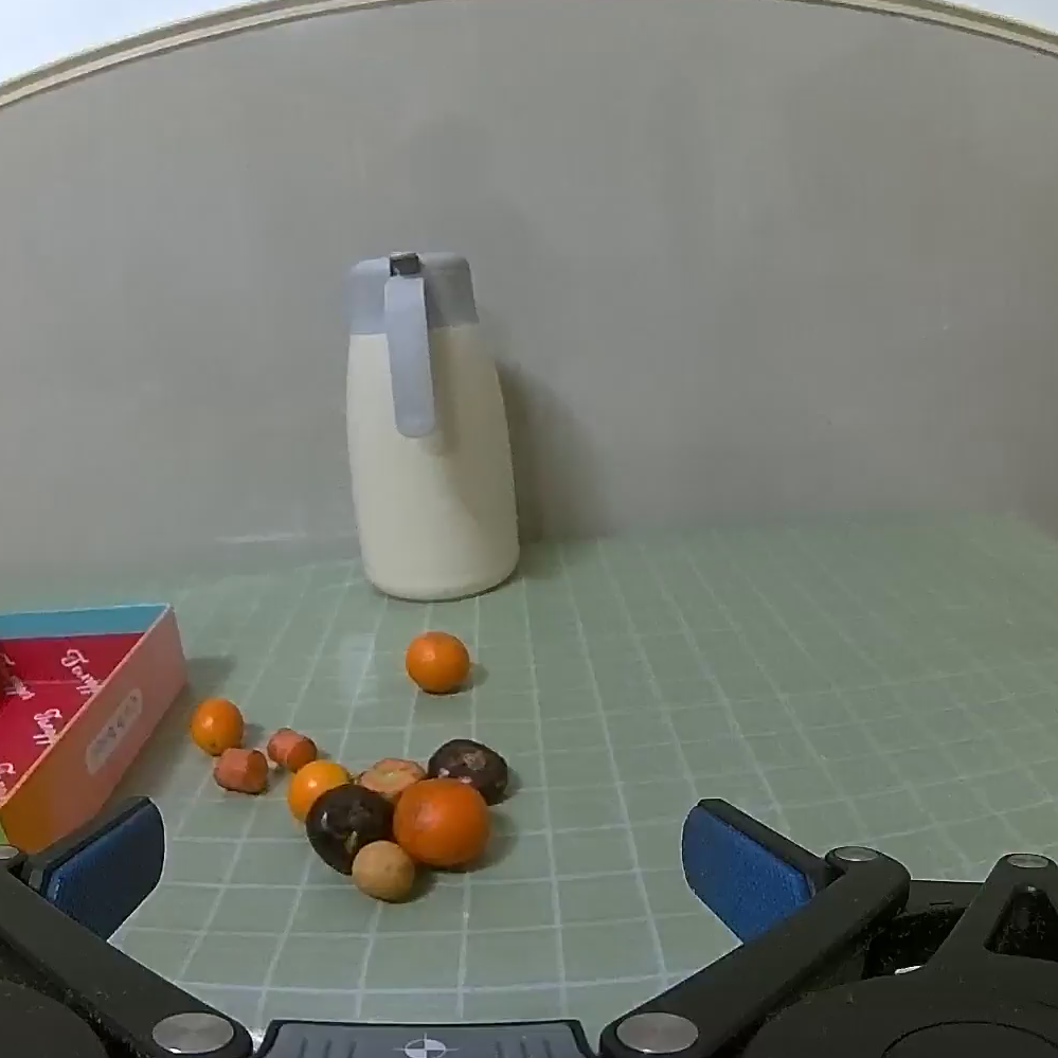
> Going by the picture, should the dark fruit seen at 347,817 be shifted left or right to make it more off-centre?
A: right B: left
B
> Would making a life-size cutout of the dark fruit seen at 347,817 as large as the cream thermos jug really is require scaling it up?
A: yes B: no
A
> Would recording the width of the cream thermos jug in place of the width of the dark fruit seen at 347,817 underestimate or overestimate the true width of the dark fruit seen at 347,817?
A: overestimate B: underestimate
A
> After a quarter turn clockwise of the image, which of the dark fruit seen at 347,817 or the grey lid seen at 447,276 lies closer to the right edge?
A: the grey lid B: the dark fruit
A
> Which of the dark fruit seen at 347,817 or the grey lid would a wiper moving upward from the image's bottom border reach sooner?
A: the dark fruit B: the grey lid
A
